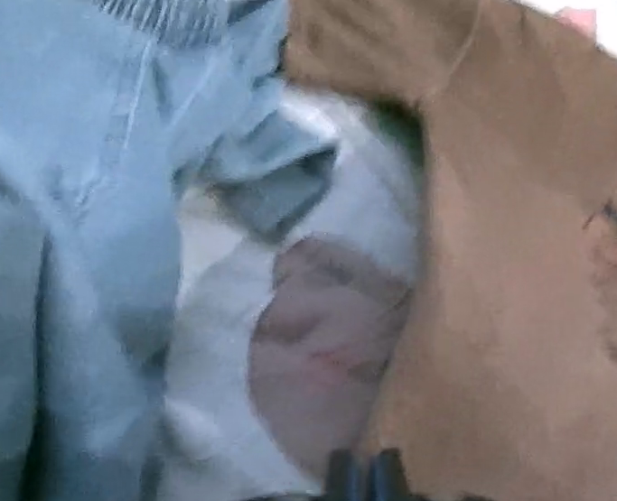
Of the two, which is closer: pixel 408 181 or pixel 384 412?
pixel 384 412

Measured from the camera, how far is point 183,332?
0.370 metres

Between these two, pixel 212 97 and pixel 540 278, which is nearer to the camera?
pixel 212 97

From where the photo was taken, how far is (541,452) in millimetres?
395

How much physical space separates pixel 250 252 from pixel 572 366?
0.236 metres

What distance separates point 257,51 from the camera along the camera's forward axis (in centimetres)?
43.8

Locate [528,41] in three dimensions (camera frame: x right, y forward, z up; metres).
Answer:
(0.204, 0.585, 0.201)

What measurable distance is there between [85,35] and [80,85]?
1.25 inches

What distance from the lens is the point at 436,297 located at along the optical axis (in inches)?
16.90

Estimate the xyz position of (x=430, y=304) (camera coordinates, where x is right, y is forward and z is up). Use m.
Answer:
(0.079, 0.426, -0.035)

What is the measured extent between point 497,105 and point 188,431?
1.233 ft

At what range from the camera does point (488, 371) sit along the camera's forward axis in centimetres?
41.6

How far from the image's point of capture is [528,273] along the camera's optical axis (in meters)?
0.471

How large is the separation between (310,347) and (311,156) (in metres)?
0.131

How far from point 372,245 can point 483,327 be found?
0.092 metres

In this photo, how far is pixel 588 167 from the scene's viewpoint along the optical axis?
0.563 metres

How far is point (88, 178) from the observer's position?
29.6 centimetres

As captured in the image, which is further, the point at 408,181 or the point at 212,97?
the point at 408,181

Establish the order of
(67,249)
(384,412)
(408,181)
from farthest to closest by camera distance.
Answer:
(408,181)
(384,412)
(67,249)

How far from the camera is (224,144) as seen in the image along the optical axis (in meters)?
0.413

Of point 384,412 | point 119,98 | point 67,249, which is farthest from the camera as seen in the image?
point 384,412

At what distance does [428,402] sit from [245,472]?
0.122m

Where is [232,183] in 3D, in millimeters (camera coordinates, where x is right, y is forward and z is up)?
(-47, 410, 41)
